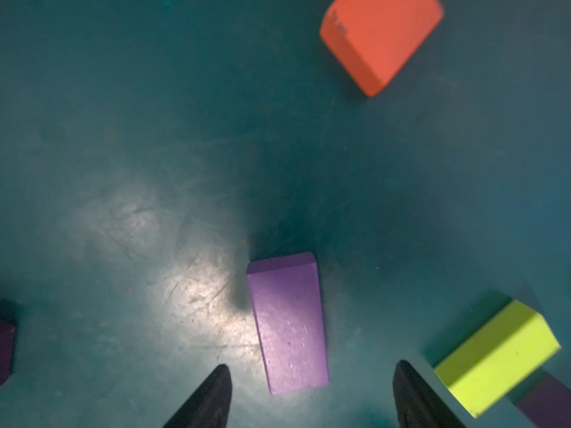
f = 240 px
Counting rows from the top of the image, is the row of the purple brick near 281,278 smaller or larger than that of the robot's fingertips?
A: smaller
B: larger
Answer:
A
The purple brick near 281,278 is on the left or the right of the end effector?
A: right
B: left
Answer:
B
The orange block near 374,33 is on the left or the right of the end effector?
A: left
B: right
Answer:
B
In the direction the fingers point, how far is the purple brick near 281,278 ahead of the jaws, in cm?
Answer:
1.8 cm.
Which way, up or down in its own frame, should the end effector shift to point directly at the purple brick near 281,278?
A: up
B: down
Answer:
A
